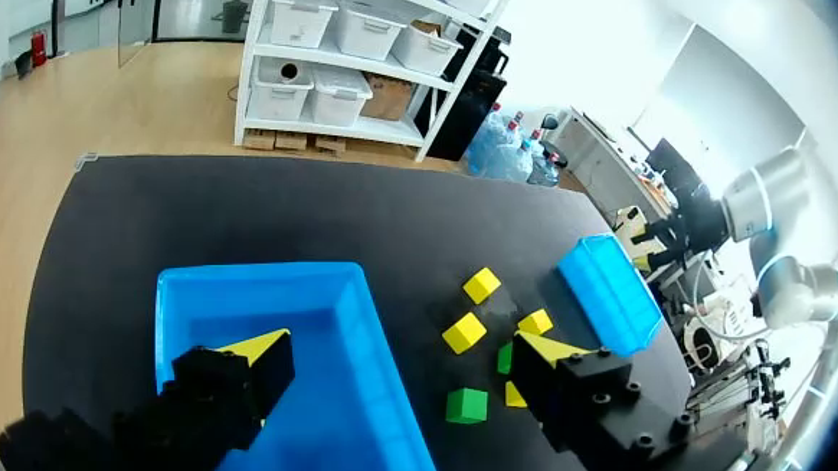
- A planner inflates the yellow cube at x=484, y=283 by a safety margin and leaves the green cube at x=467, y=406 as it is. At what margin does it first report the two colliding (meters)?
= 0.125
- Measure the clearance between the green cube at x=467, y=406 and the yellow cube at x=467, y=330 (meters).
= 0.050
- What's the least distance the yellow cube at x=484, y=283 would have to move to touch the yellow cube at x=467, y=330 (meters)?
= 0.048
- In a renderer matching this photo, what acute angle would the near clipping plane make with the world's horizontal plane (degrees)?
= 48
